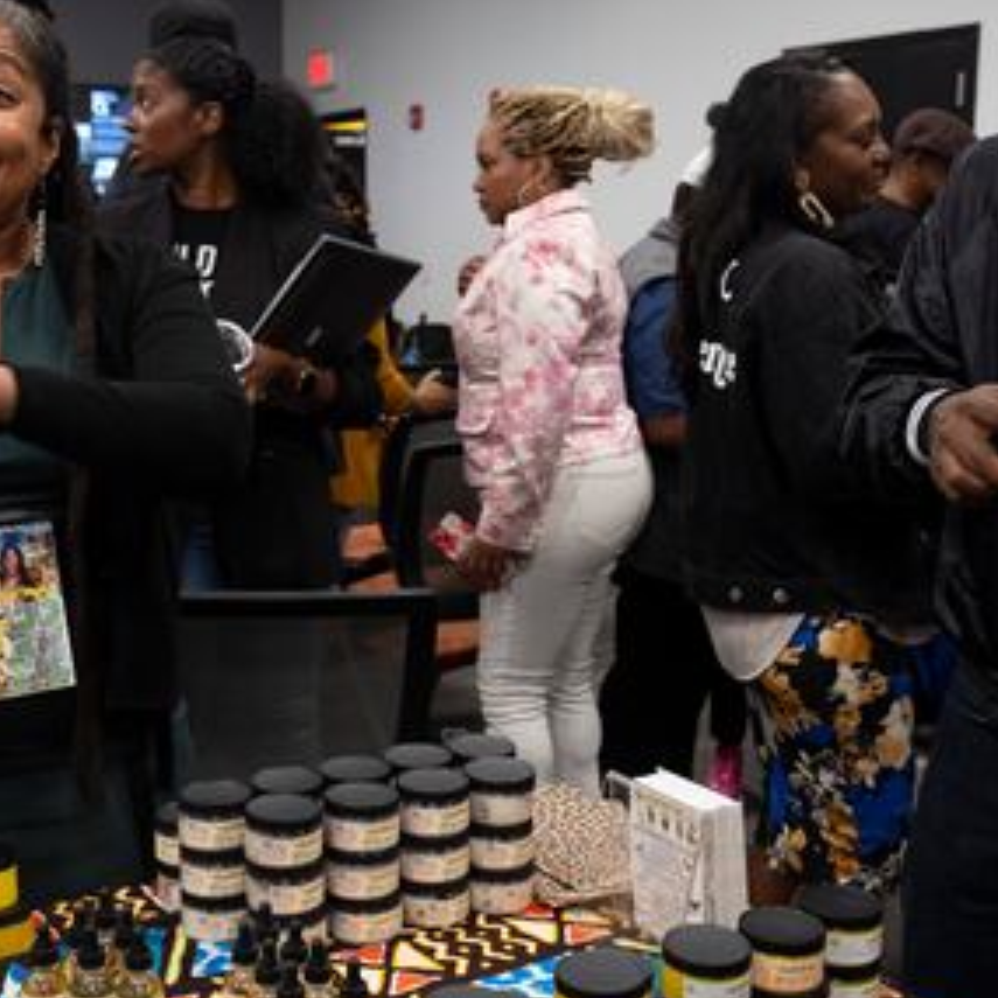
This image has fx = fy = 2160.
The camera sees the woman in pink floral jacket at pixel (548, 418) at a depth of 10.8 ft.
